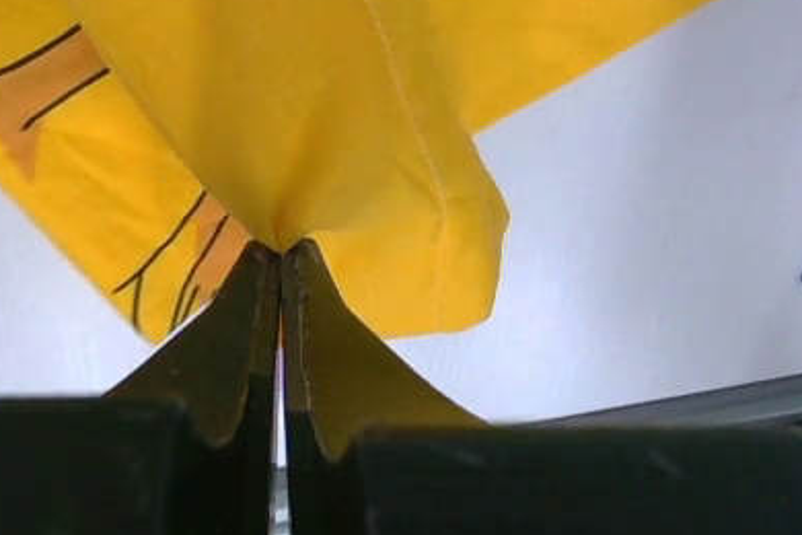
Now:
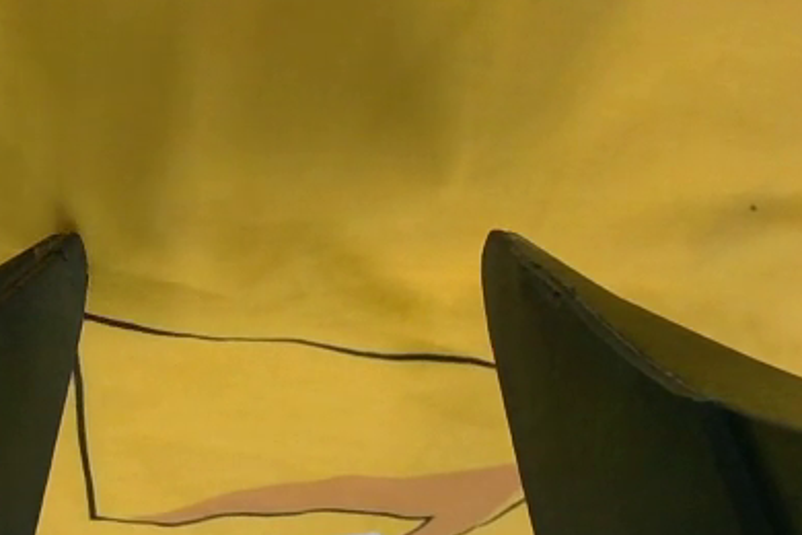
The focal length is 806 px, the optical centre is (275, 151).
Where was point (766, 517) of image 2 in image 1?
on the gripper
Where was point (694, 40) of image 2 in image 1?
out of view
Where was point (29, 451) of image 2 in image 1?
on the gripper
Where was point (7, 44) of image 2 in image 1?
out of view
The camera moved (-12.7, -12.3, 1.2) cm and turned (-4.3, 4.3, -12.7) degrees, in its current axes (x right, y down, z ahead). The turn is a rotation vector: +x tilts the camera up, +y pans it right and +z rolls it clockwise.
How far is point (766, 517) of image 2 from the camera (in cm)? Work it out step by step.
Match in image 1: it moves with the camera, so can't triangulate
Depth by eye ≈ 6.1 cm
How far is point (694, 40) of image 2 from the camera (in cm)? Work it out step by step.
Match in image 1: out of view, so can't triangulate
Depth by eye ≈ 14.7 cm
